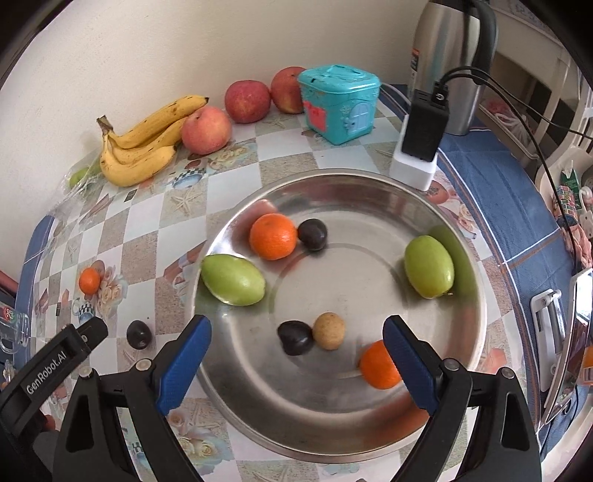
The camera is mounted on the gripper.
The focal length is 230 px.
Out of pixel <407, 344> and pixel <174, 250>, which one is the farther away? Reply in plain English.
Pixel <174, 250> lies farther out.
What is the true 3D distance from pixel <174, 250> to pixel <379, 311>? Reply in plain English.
I'd say 213 mm.
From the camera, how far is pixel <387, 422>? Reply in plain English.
I'd say 123 mm.
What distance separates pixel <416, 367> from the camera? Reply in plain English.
Somewhere near 71 mm.
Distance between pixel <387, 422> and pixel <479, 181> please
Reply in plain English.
It comes to 295 mm.
